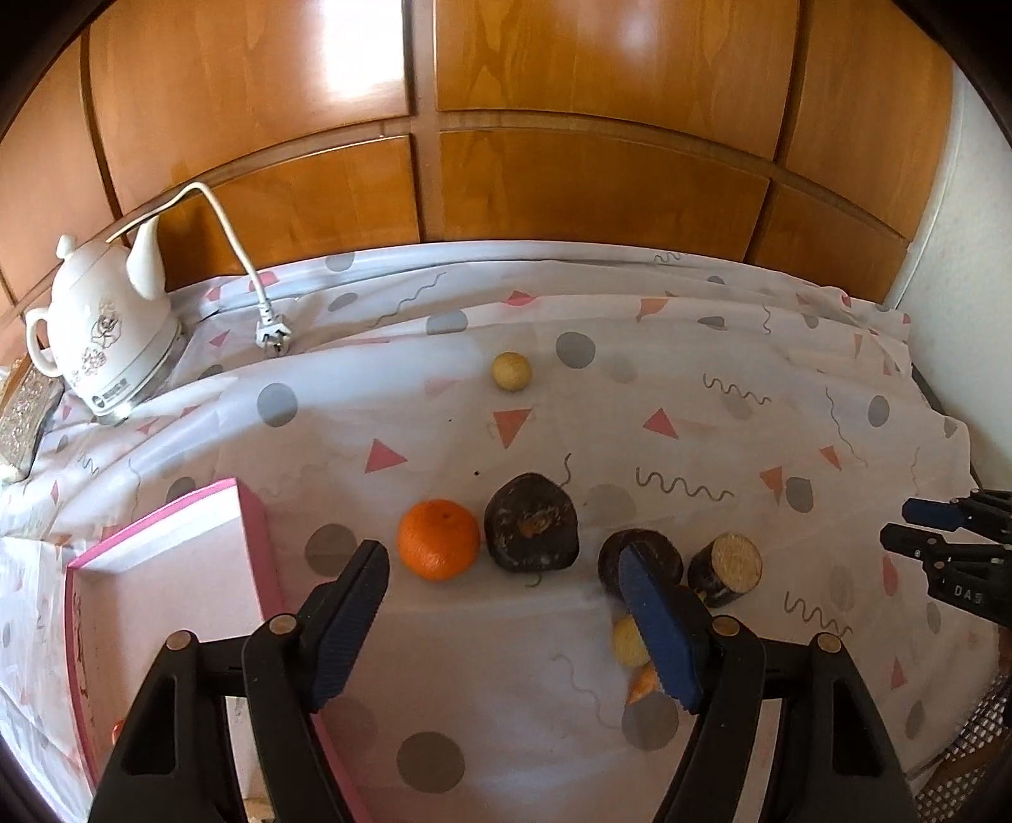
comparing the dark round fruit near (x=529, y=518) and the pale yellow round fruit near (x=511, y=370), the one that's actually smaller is the pale yellow round fruit.
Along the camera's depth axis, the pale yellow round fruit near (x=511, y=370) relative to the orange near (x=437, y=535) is farther.
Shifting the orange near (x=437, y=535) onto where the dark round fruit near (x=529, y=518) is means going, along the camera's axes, 4.2 centimetres to the right, 0.5 centimetres up and 1.5 centimetres forward.
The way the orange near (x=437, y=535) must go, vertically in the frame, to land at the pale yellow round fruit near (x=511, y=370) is up.
